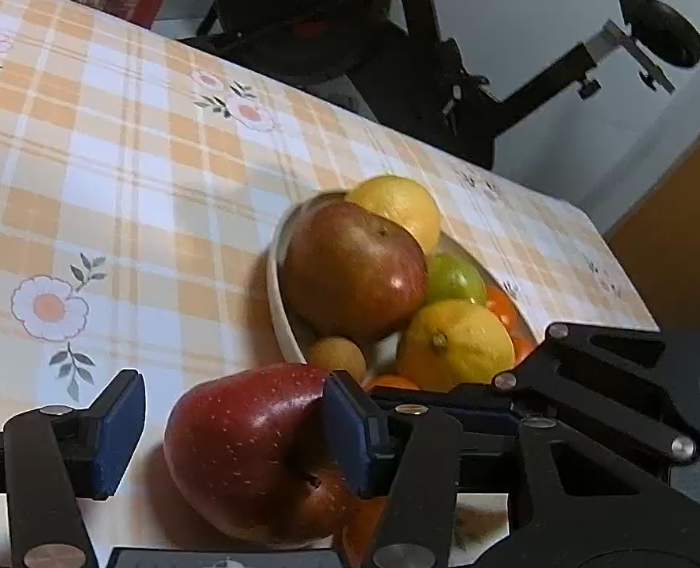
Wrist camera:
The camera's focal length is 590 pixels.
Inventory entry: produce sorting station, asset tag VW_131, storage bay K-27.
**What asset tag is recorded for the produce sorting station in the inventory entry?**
The recorded asset tag is VW_131.

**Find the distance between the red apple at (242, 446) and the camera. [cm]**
15.1

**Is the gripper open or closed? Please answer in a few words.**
The gripper is open.

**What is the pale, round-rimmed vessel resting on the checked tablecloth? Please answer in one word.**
Bowl

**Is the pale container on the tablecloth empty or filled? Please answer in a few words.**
Filled with fruit.

